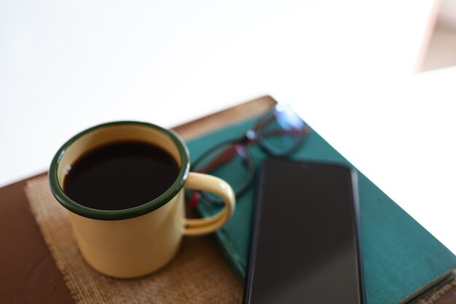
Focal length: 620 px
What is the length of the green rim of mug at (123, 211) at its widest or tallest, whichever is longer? 82 millimeters
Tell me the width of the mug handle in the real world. 35 millimeters
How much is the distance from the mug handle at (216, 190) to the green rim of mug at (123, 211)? 65 millimeters
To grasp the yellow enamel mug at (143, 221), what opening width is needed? 98 millimeters
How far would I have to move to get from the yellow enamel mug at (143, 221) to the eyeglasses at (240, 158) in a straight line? 139 millimeters
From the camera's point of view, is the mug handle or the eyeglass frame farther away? the eyeglass frame
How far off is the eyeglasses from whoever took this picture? 491 millimeters
